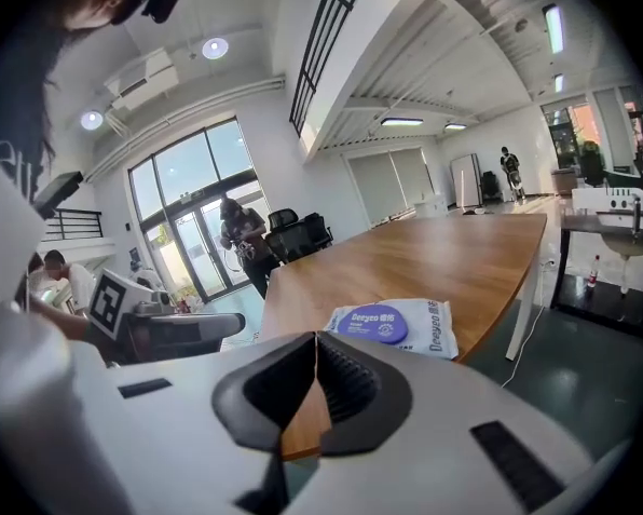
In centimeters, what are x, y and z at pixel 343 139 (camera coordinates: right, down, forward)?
(58.1, -294.6, 353.2)

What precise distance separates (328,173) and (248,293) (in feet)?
11.843

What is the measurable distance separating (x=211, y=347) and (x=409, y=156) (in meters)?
6.285

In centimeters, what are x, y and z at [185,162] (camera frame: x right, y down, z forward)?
(-364.2, -254.0, 315.1)

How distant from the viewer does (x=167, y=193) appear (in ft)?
10.349

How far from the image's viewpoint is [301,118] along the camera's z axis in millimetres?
2985

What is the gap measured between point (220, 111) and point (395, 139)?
5.156 meters

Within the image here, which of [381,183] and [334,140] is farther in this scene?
[381,183]

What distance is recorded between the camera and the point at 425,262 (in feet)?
1.420

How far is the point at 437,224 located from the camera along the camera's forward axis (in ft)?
2.402

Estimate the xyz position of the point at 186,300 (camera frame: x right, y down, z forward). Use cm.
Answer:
(-362.8, 119.5, 352.7)

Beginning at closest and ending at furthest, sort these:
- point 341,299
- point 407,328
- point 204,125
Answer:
point 407,328 → point 341,299 → point 204,125

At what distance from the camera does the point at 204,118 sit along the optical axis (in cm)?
276.9

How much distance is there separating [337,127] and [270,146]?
1.748 meters

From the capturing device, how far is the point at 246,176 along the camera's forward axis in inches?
146.30

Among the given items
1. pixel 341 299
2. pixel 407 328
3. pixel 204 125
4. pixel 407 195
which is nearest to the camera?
pixel 407 328

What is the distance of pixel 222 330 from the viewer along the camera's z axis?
142mm

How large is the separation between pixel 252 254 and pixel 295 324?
4.314ft

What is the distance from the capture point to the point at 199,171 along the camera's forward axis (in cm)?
332.2

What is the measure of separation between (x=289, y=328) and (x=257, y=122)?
4901 mm

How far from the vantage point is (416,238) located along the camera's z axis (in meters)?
0.656

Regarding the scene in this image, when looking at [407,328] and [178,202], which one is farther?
[178,202]
